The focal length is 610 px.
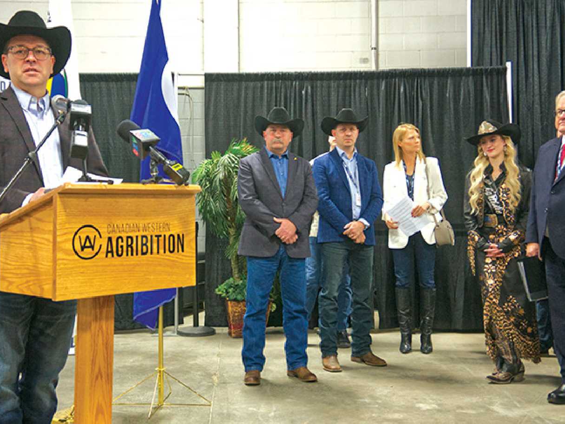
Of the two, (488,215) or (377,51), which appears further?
(377,51)

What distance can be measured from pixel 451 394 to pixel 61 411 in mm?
2107

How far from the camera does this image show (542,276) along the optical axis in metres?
3.60

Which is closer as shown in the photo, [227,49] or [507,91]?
[507,91]

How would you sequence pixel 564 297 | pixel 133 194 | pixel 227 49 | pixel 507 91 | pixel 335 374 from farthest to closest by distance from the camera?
pixel 227 49, pixel 507 91, pixel 335 374, pixel 564 297, pixel 133 194

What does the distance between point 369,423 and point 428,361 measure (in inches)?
62.2

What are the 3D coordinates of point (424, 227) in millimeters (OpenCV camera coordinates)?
(1102, 117, 4705)

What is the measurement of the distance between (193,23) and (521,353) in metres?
4.92

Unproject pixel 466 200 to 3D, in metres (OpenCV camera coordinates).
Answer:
(1.21, -0.07, 3.98)

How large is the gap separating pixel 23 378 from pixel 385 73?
4.62m

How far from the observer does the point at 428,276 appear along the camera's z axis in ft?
15.7

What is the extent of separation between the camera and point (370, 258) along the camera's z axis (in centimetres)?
415

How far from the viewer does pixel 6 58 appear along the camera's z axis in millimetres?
2102

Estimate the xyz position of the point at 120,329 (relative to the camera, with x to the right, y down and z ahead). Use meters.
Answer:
(-1.52, 1.10, 5.74)

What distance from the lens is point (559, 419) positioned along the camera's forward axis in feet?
9.71

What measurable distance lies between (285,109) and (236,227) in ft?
4.24

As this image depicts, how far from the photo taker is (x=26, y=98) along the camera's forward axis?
204cm

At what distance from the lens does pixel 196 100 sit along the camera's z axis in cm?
645

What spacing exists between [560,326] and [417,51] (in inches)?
164

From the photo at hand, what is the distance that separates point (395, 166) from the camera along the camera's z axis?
4.84 meters

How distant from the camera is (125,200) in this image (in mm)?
1620

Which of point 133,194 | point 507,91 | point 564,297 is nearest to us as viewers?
point 133,194

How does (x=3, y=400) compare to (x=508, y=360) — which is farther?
(x=508, y=360)
